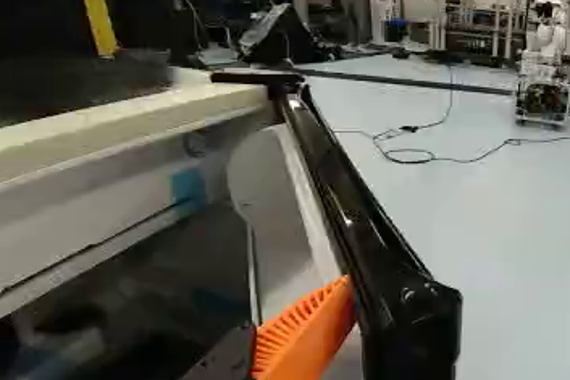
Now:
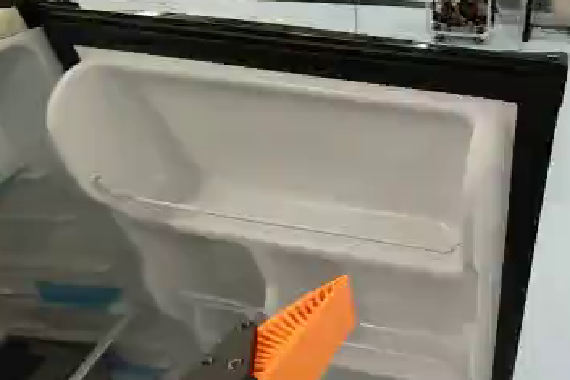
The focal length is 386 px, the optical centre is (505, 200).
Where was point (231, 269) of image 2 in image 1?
hidden
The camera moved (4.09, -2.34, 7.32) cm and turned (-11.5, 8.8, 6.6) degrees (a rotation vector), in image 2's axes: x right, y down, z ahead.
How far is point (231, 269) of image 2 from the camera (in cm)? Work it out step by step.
Match in image 1: hidden, so can't triangulate
Depth ≈ 41.4 cm
